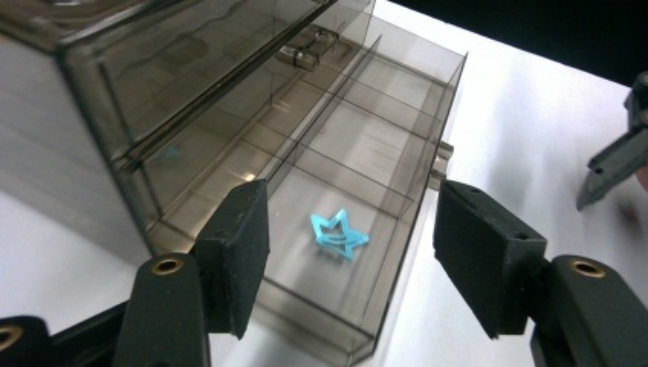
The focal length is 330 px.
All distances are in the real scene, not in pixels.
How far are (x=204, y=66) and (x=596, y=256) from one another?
222mm

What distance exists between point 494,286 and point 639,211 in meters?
0.225

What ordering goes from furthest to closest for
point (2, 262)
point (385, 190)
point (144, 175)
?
1. point (385, 190)
2. point (2, 262)
3. point (144, 175)

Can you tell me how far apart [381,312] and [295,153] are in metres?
0.101

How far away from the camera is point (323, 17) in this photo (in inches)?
6.69

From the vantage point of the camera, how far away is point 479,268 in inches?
2.85

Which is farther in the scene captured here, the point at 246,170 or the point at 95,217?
the point at 246,170

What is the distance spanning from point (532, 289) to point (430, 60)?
0.227m

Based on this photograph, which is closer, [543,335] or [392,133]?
[543,335]

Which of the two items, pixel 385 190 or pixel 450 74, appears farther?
pixel 450 74

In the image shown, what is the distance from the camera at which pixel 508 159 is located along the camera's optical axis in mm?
222

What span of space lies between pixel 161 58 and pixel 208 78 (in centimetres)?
2.3

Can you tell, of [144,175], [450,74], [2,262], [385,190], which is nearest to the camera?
[144,175]

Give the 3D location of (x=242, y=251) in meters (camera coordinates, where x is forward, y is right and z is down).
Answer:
(0.070, -0.017, 0.014)

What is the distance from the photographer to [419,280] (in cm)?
15.7

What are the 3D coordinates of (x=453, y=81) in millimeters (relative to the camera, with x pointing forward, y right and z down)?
(236, 92, -73)

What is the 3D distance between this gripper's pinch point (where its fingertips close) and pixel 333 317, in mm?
39

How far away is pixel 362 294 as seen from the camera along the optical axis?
14.8 centimetres

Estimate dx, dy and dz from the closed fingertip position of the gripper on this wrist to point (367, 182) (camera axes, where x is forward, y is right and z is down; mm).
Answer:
(73, 15, -8)

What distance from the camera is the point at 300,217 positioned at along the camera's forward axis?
165 millimetres

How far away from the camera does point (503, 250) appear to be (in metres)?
0.064

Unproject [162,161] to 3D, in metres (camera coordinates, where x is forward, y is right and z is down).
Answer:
(0.096, -0.047, -0.007)

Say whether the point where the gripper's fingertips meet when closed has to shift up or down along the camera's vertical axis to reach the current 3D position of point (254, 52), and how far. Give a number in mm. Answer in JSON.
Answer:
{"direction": "up", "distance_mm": 55}

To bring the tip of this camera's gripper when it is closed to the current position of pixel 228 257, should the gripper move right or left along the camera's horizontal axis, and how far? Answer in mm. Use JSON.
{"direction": "left", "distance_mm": 28}

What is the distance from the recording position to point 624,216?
0.687 feet

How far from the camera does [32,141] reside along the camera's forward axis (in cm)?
8.6
